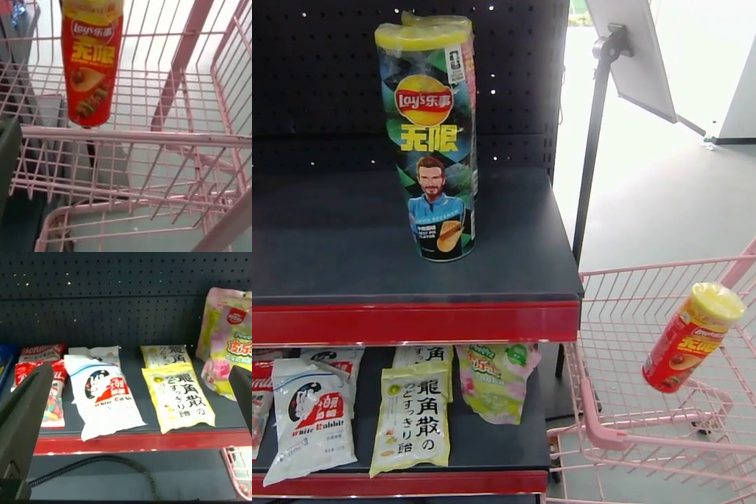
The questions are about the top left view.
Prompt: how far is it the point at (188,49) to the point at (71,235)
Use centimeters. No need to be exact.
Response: approx. 64 cm

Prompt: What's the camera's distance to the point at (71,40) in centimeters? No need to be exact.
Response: approx. 40 cm

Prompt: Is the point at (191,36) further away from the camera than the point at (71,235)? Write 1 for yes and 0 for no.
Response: 0

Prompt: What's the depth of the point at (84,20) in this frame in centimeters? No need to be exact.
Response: approx. 37 cm

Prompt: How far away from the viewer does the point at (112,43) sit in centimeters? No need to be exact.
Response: approx. 39 cm

